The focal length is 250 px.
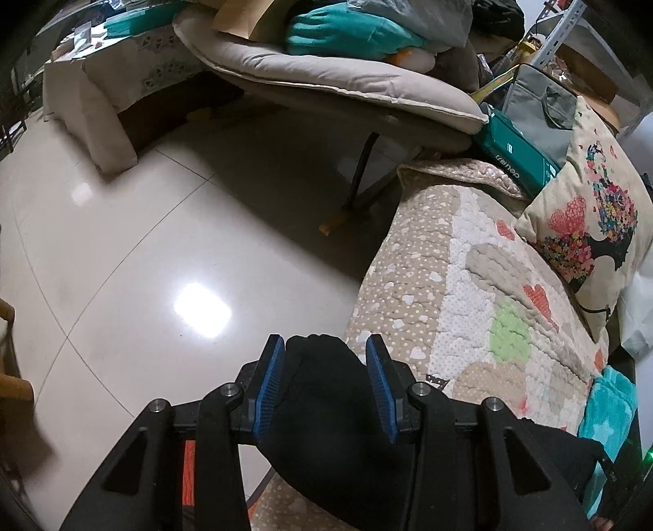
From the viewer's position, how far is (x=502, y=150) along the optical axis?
0.323 meters

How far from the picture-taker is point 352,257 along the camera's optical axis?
0.667 m

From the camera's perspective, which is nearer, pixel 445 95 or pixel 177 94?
pixel 445 95

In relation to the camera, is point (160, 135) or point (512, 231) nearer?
point (512, 231)

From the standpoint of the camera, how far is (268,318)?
533 millimetres

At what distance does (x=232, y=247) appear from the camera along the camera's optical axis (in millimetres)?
580

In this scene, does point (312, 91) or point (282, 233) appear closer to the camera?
point (312, 91)

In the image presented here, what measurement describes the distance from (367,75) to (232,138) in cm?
64.5

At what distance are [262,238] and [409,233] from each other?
403mm

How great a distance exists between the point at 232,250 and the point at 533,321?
0.615 meters

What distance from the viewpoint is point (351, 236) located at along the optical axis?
69.9cm

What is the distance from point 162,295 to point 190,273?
8.6 centimetres

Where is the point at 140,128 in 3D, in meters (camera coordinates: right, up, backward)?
(-0.620, 0.489, -0.559)

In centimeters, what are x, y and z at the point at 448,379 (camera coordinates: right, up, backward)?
(11.7, -9.9, -20.3)

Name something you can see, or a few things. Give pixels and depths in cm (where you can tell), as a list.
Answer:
- glossy tiled floor (143, 244): 50.8 cm
- patchwork quilt (469, 294): 25.1 cm
- padded beige cushion (326, 77): 29.0 cm
- pants (326, 416)
- printed pillow (591, 228)

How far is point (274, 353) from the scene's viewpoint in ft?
0.330

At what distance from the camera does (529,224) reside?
0.322 m

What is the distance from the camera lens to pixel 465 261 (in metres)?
0.272
